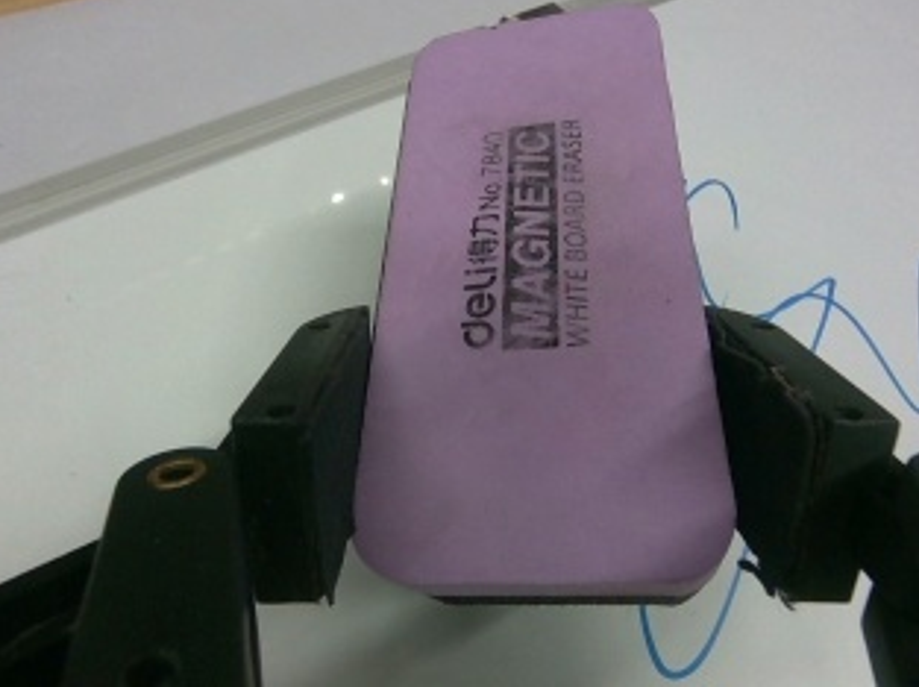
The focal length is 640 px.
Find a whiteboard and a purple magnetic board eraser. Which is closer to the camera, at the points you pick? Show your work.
Whiteboard: at (885, 118), depth ~ 23.3 cm
Purple magnetic board eraser: at (544, 485), depth ~ 8.0 cm
Depths: 8.0 < 23.3
Closer to the camera: purple magnetic board eraser
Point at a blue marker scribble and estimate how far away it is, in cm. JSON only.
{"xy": [820, 295], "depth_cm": 18.6}
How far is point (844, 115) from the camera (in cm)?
23.3
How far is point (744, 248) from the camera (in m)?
0.194
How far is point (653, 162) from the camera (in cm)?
9.7
